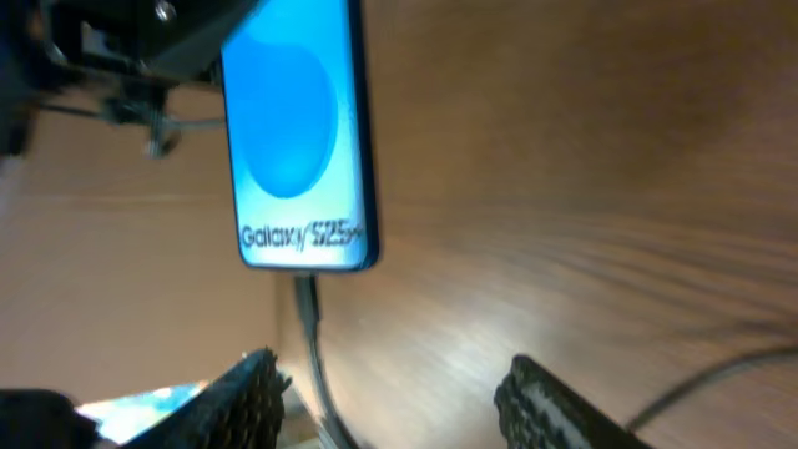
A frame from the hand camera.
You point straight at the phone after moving one inch left and three inches up.
